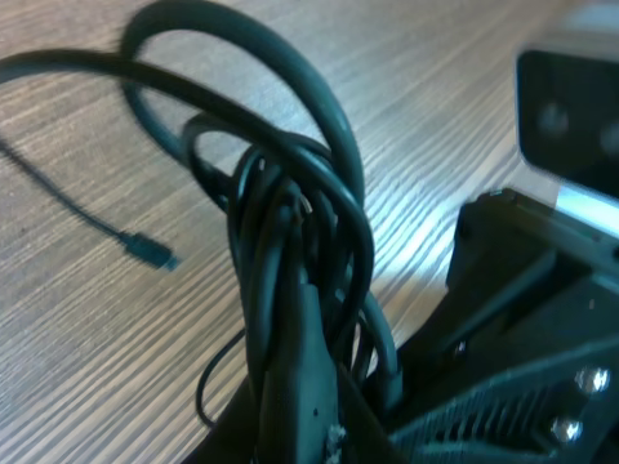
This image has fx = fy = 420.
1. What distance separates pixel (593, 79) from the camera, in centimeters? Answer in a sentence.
I'd say 9.9 cm.
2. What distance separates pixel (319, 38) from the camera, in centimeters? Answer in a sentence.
I'd say 31.3 cm.
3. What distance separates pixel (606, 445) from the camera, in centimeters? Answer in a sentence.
I'd say 12.5 cm.
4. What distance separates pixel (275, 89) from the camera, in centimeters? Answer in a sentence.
I'd say 29.0 cm.
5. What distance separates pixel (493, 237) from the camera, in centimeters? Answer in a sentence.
I'd say 13.9 cm.
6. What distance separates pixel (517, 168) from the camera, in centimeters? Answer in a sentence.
I'd say 45.4 cm.
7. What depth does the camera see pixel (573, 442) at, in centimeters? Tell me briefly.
12.1 cm, roughly.
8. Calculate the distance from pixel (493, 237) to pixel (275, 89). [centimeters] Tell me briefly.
Estimated: 20.1 cm.
